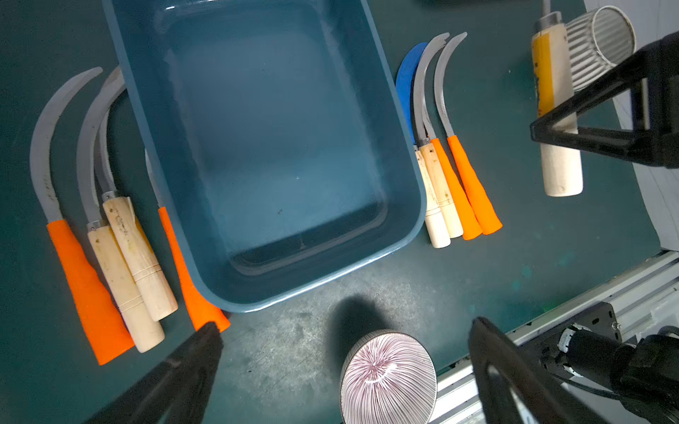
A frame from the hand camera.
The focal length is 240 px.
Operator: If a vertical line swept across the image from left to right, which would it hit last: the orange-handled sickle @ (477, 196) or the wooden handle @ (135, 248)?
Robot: the orange-handled sickle
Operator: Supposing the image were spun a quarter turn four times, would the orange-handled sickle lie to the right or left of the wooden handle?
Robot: right
